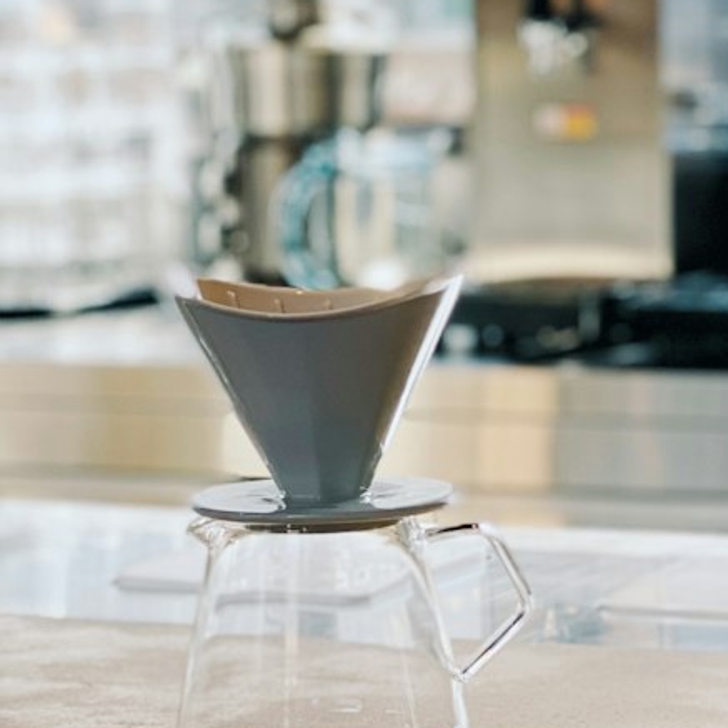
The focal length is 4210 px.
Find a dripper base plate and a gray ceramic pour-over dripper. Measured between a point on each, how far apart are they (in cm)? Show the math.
Dripper base plate: pixel (334, 517), depth ≈ 167.6 cm
Gray ceramic pour-over dripper: pixel (319, 373), depth ≈ 167.5 cm
Offset in the image plane ≈ 5.7 cm
Depth offset = 167.6 - 167.5 = 0.1 cm
Distance = sqrt(offset in the image plane^2 + depth offset^2) = sqrt(5.7^2 + 0.1^2) = 5.7 cm
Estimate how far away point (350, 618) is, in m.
1.70
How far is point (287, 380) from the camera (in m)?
1.68
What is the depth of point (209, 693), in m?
1.72
